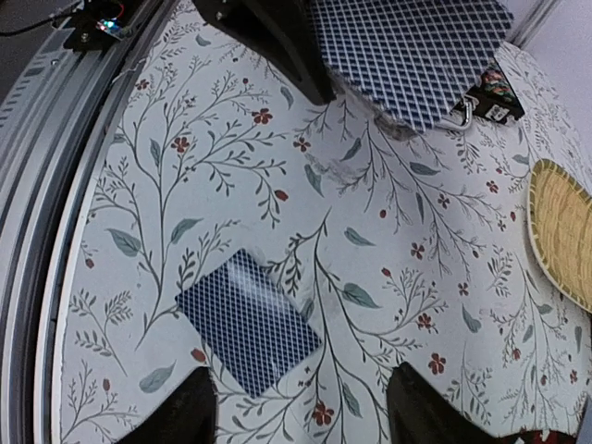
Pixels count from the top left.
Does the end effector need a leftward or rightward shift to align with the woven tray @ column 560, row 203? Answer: Right.
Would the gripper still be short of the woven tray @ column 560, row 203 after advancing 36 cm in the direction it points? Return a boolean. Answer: False
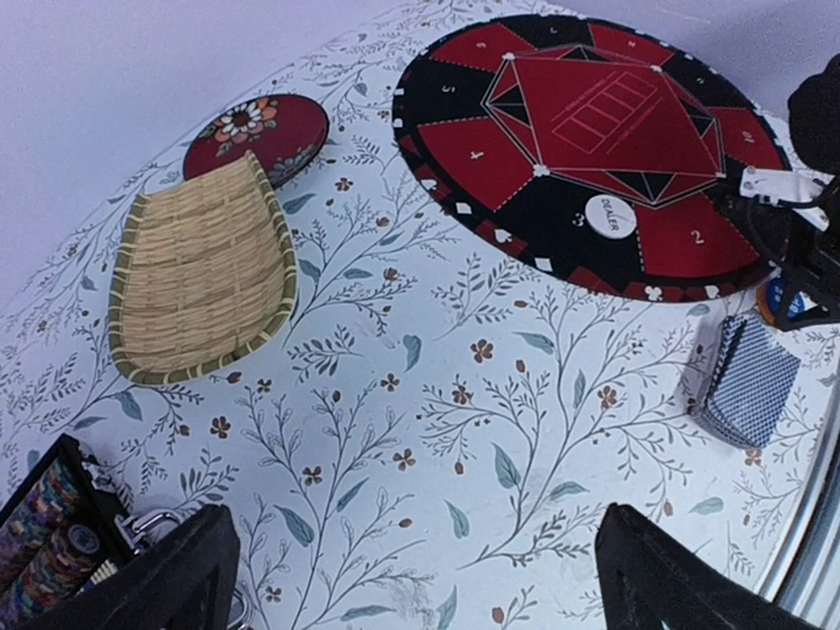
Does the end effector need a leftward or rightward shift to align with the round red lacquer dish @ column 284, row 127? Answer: Left.
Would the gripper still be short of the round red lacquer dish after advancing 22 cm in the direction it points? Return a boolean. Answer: True
